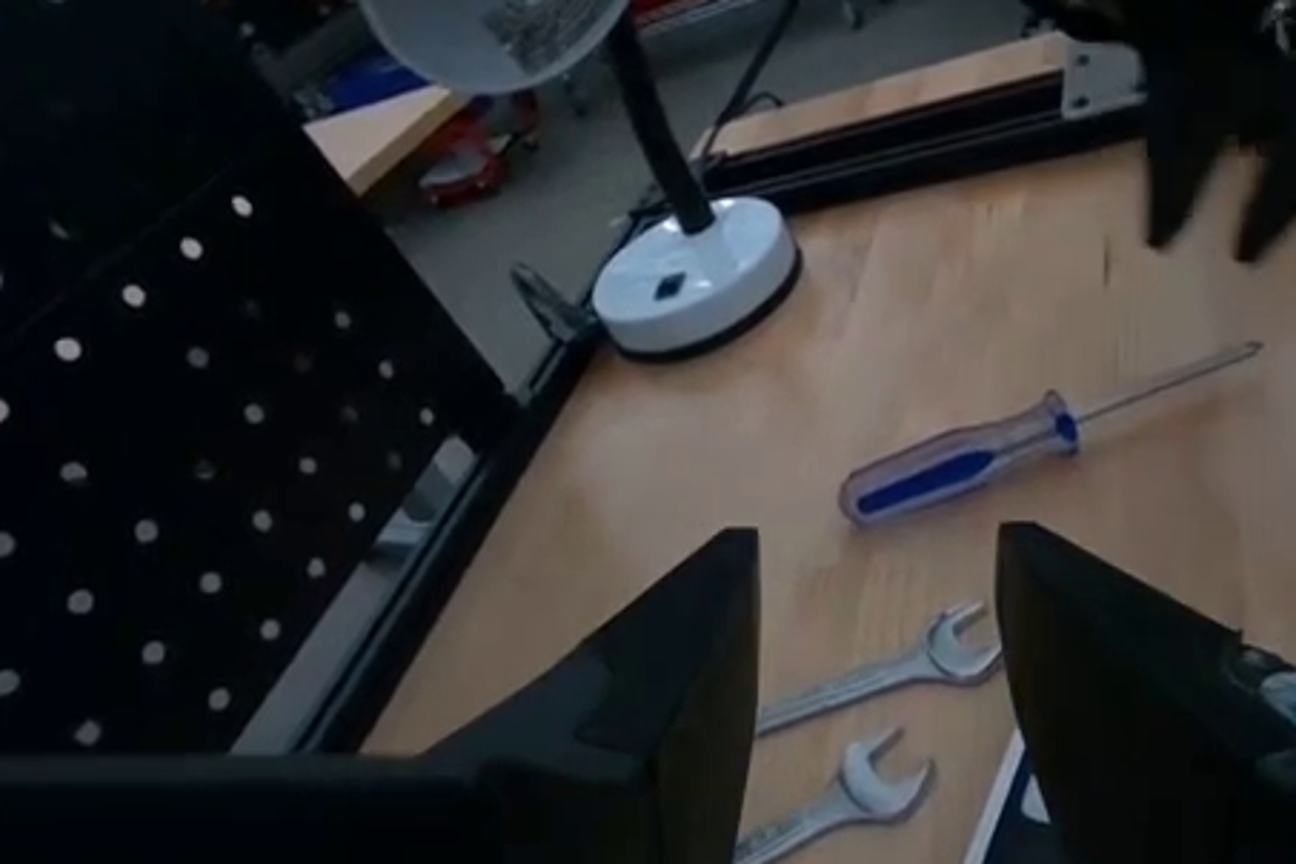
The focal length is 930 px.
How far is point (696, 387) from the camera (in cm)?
50.0
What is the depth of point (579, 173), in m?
3.119
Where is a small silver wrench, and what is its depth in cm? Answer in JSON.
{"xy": [942, 659], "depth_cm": 31.5}
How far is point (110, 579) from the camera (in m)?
0.334
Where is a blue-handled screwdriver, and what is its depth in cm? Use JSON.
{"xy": [968, 456], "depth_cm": 36.1}
